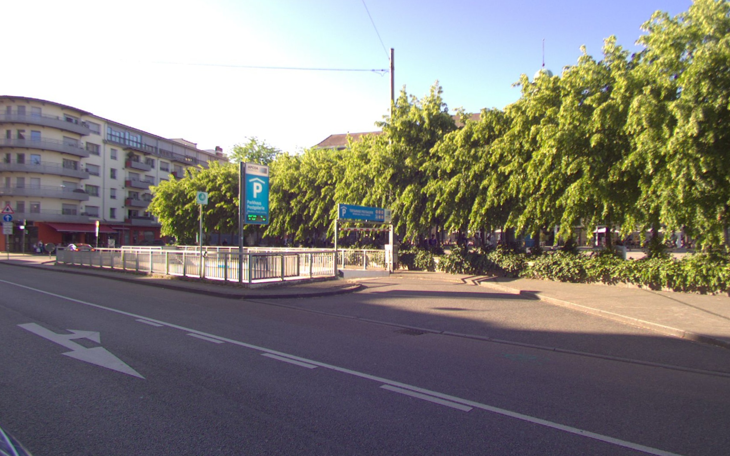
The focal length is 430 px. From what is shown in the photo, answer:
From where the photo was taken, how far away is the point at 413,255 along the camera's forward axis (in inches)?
827

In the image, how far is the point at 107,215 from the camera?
60.2 metres

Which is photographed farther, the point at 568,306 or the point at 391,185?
the point at 391,185

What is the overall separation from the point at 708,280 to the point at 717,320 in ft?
13.3

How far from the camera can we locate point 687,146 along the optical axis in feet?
35.7

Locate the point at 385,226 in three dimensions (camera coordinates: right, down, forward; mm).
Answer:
(993, -79, 21603)

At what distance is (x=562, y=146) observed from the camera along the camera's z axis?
13.5 metres

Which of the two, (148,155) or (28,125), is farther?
(148,155)

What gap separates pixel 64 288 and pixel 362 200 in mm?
13892

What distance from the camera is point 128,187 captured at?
6293cm

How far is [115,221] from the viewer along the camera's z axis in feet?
201

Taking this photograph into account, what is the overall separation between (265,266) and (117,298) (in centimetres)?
425

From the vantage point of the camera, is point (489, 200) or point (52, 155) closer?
point (489, 200)

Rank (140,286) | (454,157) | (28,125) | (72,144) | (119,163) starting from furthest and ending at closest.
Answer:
(119,163), (72,144), (28,125), (454,157), (140,286)

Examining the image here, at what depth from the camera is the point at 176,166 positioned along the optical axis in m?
74.3

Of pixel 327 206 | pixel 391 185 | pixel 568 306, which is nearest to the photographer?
pixel 568 306

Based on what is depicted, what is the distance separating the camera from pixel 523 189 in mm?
14935

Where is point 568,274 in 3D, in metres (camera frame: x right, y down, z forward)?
(6.72, 1.48, 14.41)

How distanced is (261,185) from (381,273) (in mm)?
7477

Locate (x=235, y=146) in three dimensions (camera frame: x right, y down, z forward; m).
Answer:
(-16.22, -9.97, 53.40)

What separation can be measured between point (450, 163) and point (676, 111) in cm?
788

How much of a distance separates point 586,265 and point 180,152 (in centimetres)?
7460

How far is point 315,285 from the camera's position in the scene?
46.9 ft
